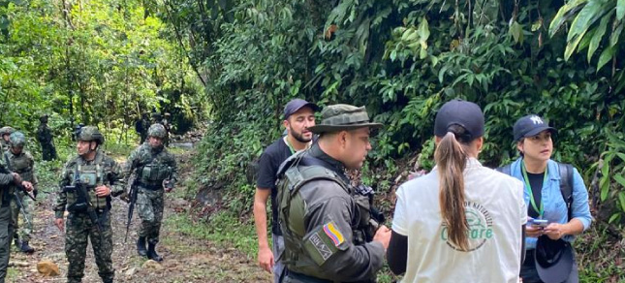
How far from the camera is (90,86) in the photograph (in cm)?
2200

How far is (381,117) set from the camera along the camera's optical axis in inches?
369

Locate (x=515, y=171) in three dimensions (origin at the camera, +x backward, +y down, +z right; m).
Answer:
(-4.03, 0.16, 1.10)

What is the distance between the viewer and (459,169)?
2.63m

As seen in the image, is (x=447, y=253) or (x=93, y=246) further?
(x=93, y=246)

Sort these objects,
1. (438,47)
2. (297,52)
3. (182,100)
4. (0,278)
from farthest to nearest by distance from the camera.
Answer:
(182,100) → (297,52) → (438,47) → (0,278)

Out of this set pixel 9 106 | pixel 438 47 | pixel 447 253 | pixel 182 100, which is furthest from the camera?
pixel 182 100

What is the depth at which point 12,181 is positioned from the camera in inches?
245

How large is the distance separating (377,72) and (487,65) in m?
2.09

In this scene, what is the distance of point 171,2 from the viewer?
1621 centimetres

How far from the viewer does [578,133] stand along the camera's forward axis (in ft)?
23.5

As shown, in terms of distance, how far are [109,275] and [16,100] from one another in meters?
11.6

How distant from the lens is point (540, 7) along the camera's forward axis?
7.59 metres

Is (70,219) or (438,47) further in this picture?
(438,47)

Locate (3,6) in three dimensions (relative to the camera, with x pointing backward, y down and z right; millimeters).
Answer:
(-13266, -2661, -6079)

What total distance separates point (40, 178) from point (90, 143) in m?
9.10

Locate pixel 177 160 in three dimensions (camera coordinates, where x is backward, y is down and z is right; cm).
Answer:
(-1901, 52, -366)

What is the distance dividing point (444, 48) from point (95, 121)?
16.7m

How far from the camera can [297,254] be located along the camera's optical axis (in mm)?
3135

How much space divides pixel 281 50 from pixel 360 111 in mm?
7911

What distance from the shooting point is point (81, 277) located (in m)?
7.07

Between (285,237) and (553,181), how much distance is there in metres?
1.59

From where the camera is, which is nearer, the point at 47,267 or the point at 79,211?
the point at 79,211
